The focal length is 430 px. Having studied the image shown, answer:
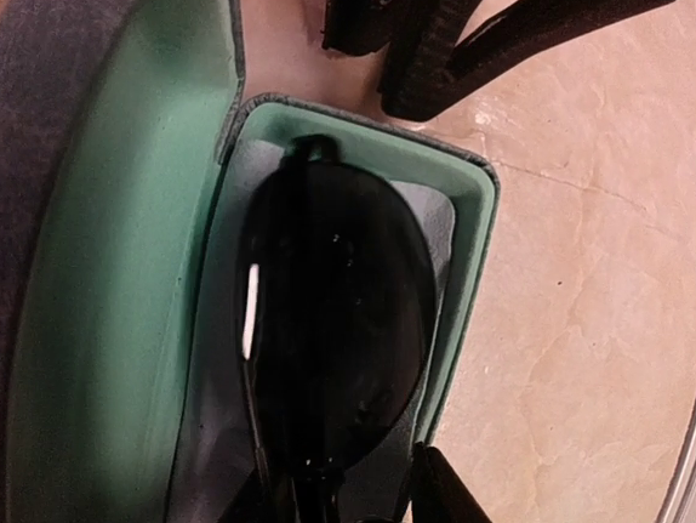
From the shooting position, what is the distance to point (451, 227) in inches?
4.22

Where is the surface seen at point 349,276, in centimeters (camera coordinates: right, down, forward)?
(0.0, 0.3, 8.4)

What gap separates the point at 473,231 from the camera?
0.340 ft

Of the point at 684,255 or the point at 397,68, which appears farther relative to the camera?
the point at 684,255

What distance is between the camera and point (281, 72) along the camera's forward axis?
0.113 m

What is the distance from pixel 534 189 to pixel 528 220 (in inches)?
0.40

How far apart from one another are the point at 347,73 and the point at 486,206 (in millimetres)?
55

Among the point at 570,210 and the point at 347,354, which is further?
the point at 570,210

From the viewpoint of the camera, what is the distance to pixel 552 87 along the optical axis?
127 mm

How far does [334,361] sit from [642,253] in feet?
0.410

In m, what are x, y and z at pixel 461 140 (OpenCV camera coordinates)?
(0.034, -0.036, 0.121)

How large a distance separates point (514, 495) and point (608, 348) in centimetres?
6.0

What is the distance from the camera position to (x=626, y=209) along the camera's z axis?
0.433 ft

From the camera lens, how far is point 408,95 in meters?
0.089

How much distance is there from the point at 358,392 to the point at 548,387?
0.078 m

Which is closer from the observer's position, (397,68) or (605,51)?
(397,68)

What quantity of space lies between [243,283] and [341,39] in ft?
0.226

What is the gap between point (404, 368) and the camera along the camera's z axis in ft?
0.287

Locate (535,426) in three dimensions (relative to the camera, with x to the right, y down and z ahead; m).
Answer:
(0.062, 0.054, 0.125)

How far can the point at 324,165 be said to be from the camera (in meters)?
0.090

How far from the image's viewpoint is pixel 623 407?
0.132 meters
